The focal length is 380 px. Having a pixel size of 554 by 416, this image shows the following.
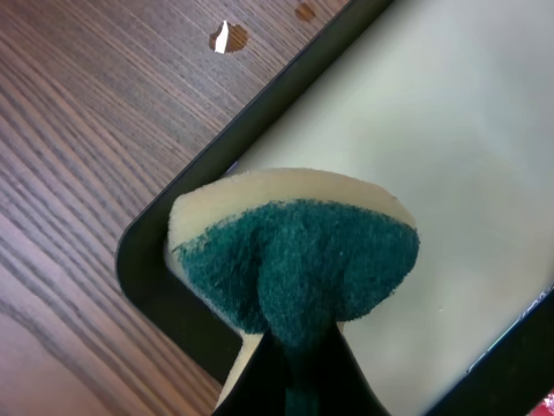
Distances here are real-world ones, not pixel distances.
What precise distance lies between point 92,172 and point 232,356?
0.119 m

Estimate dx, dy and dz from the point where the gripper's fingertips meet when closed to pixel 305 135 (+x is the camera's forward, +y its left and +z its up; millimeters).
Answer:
(99, -9, 71)

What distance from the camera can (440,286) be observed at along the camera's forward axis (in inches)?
7.76

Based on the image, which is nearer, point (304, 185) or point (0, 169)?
point (304, 185)

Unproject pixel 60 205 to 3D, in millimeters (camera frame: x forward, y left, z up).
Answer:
(204, 113, 1)

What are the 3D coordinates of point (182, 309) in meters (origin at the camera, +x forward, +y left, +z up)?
(0.186, 0.045, -0.049)

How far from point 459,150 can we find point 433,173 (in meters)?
0.019

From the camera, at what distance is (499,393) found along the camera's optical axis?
0.176m

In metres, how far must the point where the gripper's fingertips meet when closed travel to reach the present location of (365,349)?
0.122

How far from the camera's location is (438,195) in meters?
0.194

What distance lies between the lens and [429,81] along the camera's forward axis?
0.623 feet

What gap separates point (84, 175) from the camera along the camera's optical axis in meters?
0.203

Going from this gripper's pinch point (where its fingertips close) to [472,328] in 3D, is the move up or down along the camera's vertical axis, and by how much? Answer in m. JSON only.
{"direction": "down", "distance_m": 0.032}

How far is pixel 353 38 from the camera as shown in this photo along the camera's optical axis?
0.187m

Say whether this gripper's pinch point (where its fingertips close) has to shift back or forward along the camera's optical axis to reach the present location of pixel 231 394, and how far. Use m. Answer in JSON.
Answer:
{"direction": "back", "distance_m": 0.033}

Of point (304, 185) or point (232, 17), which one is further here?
point (232, 17)

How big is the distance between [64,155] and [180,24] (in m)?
0.091

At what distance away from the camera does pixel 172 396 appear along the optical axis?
0.207 m

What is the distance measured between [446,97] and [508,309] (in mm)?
120

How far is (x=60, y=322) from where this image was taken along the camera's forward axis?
0.681ft

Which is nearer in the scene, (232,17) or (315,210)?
(315,210)

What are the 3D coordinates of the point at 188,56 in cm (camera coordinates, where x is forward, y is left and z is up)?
(19.7, 4.5, 7.8)

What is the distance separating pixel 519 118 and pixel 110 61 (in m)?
0.217

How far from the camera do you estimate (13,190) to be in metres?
0.205

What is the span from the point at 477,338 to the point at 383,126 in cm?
12.7
